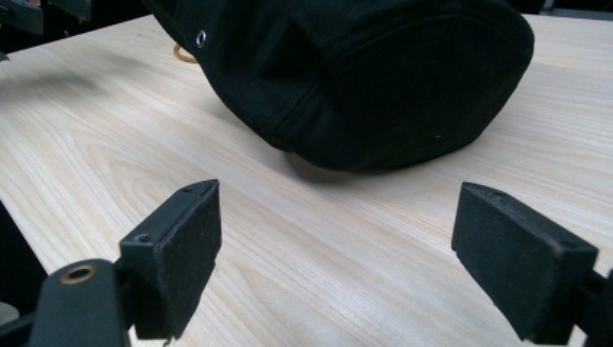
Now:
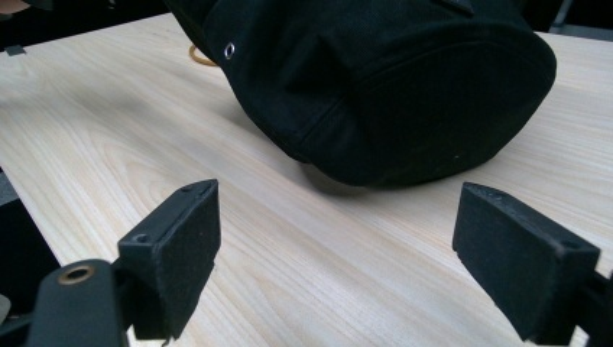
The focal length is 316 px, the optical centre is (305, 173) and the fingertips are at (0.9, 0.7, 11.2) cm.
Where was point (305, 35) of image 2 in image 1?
[276, 18]
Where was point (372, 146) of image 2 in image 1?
[350, 129]
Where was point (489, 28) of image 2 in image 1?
[460, 0]
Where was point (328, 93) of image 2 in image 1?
[304, 77]
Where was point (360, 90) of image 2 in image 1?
[333, 70]
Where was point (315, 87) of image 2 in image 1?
[290, 71]
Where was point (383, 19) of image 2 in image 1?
out of view
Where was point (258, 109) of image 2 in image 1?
[232, 96]
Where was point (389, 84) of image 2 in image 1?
[362, 63]
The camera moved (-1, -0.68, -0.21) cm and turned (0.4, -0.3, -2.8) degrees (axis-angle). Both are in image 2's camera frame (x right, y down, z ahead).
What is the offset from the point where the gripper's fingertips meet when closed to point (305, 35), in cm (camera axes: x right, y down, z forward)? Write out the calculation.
Same point in image 1: (276, 18)
Lens distortion: small
With the camera's turn undone = (276, 18) rotated by (-0.4, 0.3, 2.8) degrees = (285, 20)
Parallax in x = 285 − 305 = -20 px
Pixels from centre = 285 − 305 = -20 px
Depth = (focal length × move right − pixels from centre × move ahead) / parallax = (316 × (-1) − (-20) × (-0.21)) / (-20) = (-316 − 4.2) / (-20) = -320.2 / (-20) = 16.0 cm
Right of the camera = (x − centre x) × depth / focal length = (305 − 305) × 16.0 / 316 = 0.0 cm
Down from the camera = (y − centre y) × depth / focal length = (35 − 173) × 16.0 / 316 = -7.0 cm
Offset = (right, down, depth) − fingertips = (0.0, -7.0, 16.0) − (0.9, 0.7, 11.2) = (-0.9, -7.7, 4.8) cm
Is that point where the fingertips would close? no
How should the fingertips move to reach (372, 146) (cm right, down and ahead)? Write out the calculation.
Same point in image 1: (350, 129)
Lens distortion: small
With the camera's turn undone = (350, 129) rotated by (-0.4, 0.3, 2.8) degrees = (354, 134)
Parallax in x = 354 − 372 = -18 px
Pixels from centre = 354 − 305 = 49 px
Depth = (focal length × move right − pixels from centre × move ahead) / parallax = (316 × (-1) − 49 × (-0.21)) / (-18) = (-316 − (-10.29)) / (-18) = -305.71 / (-18) = 17.0 cm
Right of the camera = (x − centre x) × depth / focal length = (372 − 305) × 17.0 / 316 = 3.6 cm
Down from the camera = (y − centre y) × depth / focal length = (146 − 173) × 17.0 / 316 = -1.5 cm
Offset = (right, down, depth) − fingertips = (3.6, -1.5, 17.0) − (0.9, 0.7, 11.2) = (2.7, -2.2, 5.8) cm
Is that point where the fingertips would close? no
